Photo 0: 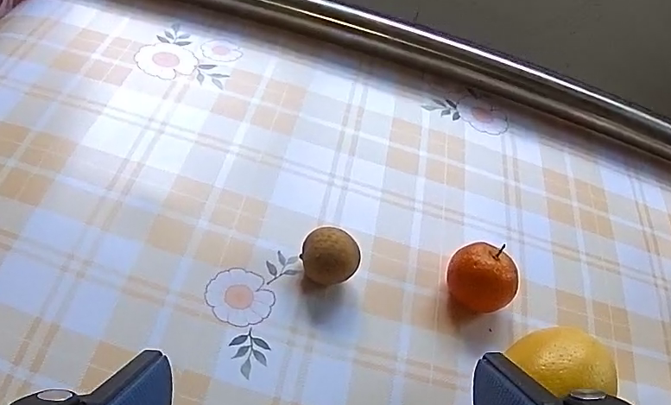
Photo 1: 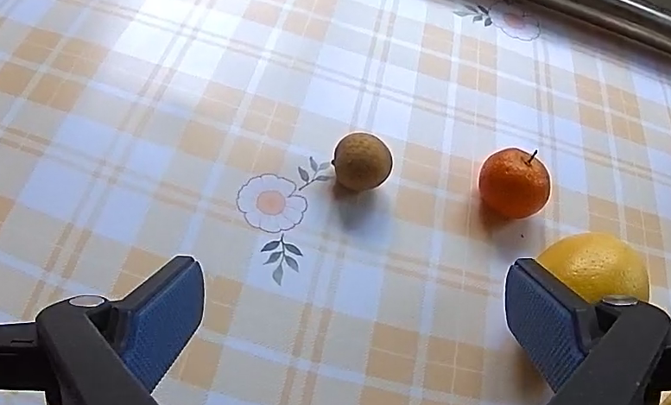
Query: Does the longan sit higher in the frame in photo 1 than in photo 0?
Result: yes
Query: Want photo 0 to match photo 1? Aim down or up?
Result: down
